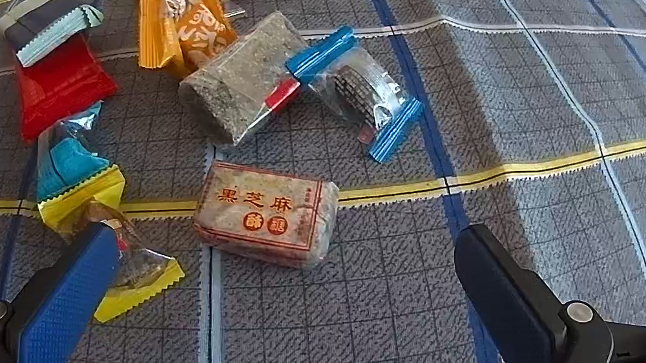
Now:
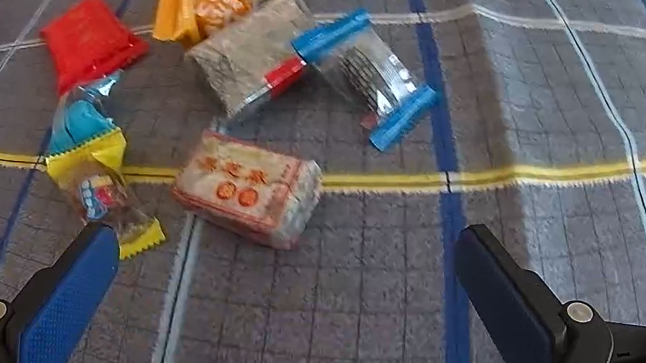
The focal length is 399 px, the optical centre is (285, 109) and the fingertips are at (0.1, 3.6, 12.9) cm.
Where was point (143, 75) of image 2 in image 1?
[122, 105]
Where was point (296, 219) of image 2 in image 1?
[326, 239]
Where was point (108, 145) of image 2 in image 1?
[107, 184]
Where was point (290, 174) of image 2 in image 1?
[313, 197]
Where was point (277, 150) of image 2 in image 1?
[291, 174]
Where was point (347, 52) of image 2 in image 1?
[341, 71]
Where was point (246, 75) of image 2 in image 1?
[246, 101]
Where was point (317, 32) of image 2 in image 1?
[309, 53]
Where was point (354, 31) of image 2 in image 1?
[345, 50]
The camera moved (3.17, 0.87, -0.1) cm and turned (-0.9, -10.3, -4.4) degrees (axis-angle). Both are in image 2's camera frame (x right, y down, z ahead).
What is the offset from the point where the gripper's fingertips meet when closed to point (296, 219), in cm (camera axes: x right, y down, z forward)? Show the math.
In image 1: (326, 239)
Lens distortion: small
With the camera's turn undone = (326, 239) rotated by (0.9, 10.3, 4.4) degrees = (390, 242)
Disparity in x = 390 - 296 = 94 px
Pixels from centre = 390 - 285 = 105 px
Depth = (focal length * move right - pixels from centre * move ahead) / disparity = (399 * 3.17 - 105 * (-0.1)) / 94 = (1264.83 - (-10.5)) / 94 = 1275.33 / 94 = 13.6 cm
Right of the camera = (x - centre x) * depth / focal length = (296 - 285) * 13.6 / 399 = 0.4 cm
Down from the camera = (y - centre y) * depth / focal length = (219 - 109) * 13.6 / 399 = 3.7 cm
Offset = (right, down, depth) - fingertips = (0.4, 3.7, 13.6) - (0.1, 3.6, 12.9) = (0.3, 0.1, 0.7) cm
Is that point where the fingertips would close? maybe
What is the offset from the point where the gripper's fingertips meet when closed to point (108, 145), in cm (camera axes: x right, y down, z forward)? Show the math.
In image 1: (107, 184)
Lens distortion: significant, but it mostly cancels in the depth
With the camera's turn undone = (107, 184) rotated by (0.9, 10.3, 4.4) degrees = (183, 163)
Disparity in x = 183 - 108 = 75 px
Pixels from centre = 183 - 285 = -102 px
Depth = (focal length * move right - pixels from centre * move ahead) / disparity = (399 * 3.17 - (-102) * (-0.1)) / 75 = (1264.83 - 10.2) / 75 = 1254.63 / 75 = 16.7 cm
Right of the camera ≈ -8.0 cm
Down from the camera ≈ 1.6 cm
Offset = (right, down, depth) - fingertips = (-8.0, 1.6, 16.7) - (0.1, 3.6, 12.9) = (-8.1, -2.0, 3.8) cm
Is that point where the fingertips would close? no
